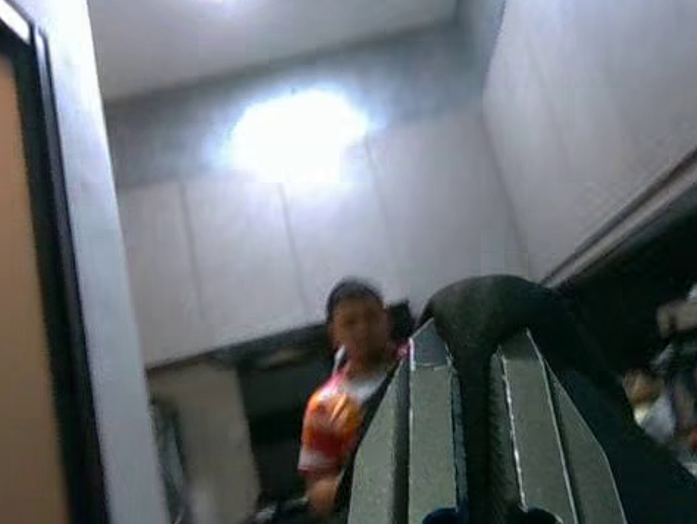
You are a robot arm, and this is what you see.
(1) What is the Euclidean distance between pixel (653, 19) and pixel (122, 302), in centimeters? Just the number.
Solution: 110.0
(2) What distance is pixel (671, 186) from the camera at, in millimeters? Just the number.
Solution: 1125
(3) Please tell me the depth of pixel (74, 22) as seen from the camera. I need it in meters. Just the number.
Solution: 1.236
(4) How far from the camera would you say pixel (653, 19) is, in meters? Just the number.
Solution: 1.053
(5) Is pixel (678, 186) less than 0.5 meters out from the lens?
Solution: No.
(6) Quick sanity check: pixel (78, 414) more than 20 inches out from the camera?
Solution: Yes.
